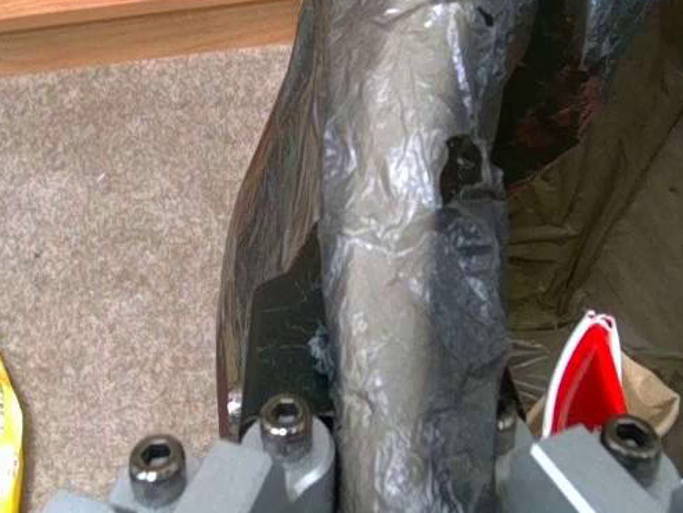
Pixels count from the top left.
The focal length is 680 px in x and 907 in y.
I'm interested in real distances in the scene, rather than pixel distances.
How far is it from the point at (184,268) over to the point at (175,370)?
roughly 6.8 centimeters

Please report the distance between the lens and the point at (114,225).
55.8 centimeters.

Which is further into the scene, the point at (9,330) or the point at (54,119)?
The point at (54,119), by depth.

Compute the depth of the point at (43,226) in camera coordinates.
55.4 centimeters or so.

what depth is the point at (175,370) at
I'd estimate 50.5 centimeters.

Measure the point at (85,223) to the point at (114,225), straight line.
~2.5 centimeters

camera to the point at (184,268) distance pls
54.1 centimeters from the camera.

Kindly provide the distance between the point at (9,330) and the point at (54,119).
Roughly 16.2 centimeters.

